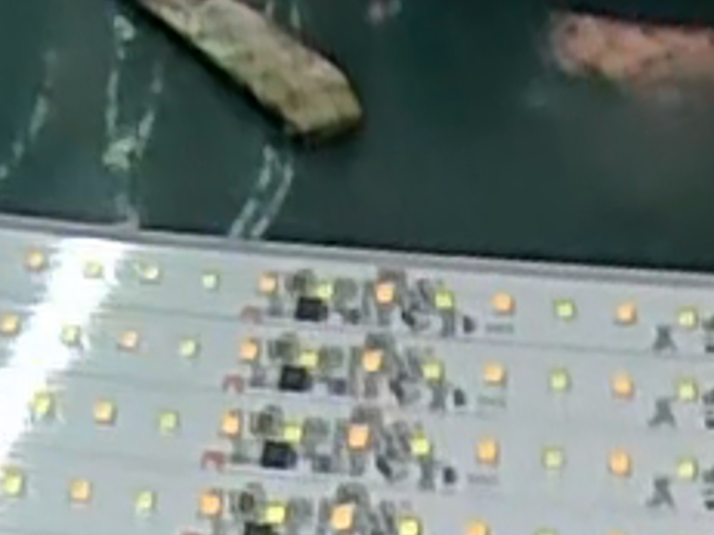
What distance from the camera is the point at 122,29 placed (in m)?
0.399

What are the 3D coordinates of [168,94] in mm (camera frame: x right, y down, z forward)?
(-37, -34, 379)

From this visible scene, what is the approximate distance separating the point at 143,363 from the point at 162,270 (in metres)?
0.022

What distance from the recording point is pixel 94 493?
0.288m

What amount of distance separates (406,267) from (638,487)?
0.201ft

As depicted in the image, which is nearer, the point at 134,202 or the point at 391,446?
the point at 391,446

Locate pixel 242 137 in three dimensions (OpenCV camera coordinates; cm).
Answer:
(-2.2, -2.5, 37.0)

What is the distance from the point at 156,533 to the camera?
0.283 metres

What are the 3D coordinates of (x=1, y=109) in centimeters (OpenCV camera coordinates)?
(-7.1, -3.1, 38.5)

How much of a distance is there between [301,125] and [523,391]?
8.6 centimetres

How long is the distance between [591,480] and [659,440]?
1.4 cm

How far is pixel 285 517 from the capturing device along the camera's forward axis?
0.938 feet

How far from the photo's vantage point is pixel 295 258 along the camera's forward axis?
1.094ft

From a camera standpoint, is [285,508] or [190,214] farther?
[190,214]

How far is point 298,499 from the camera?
11.37 inches

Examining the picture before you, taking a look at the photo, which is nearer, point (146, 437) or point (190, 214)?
point (146, 437)

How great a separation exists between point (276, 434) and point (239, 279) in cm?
3.9

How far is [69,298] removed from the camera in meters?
0.325

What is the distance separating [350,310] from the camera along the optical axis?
324 millimetres

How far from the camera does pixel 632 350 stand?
12.36 inches

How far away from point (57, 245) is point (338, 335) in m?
0.054
